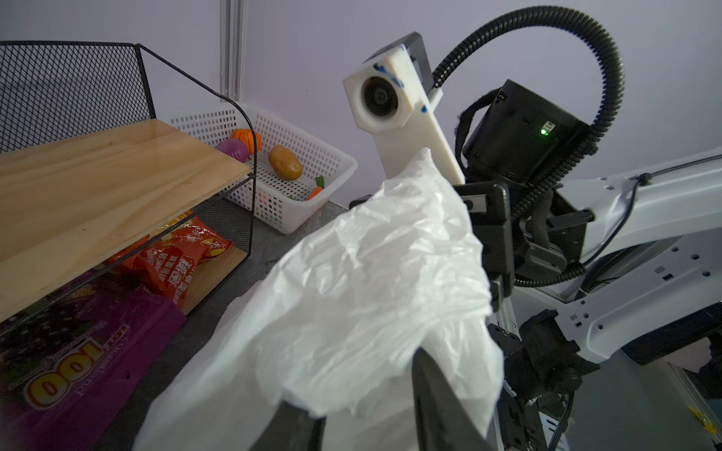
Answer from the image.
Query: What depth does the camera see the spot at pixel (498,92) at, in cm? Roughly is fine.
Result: The camera is 19 centimeters from the spot at pixel (498,92).
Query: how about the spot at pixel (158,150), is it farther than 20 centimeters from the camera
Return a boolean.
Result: true
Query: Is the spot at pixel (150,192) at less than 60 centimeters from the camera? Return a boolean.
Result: true
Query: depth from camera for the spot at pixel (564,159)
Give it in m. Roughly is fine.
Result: It's about 0.17 meters away.
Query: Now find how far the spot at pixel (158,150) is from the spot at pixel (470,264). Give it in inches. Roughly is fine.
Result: ~15 inches
